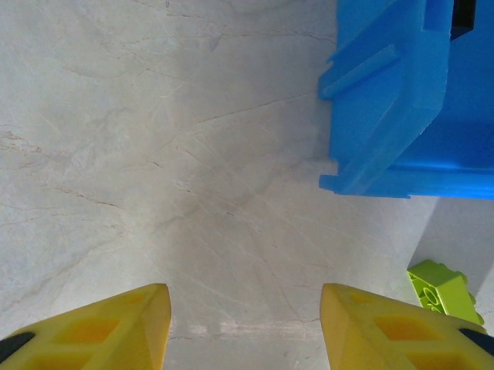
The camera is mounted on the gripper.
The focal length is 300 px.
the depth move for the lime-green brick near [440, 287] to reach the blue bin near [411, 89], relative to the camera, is closer
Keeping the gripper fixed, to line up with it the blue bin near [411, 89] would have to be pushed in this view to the left.
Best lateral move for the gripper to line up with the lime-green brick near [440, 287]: right.
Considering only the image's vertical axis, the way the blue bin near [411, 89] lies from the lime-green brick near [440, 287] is up.
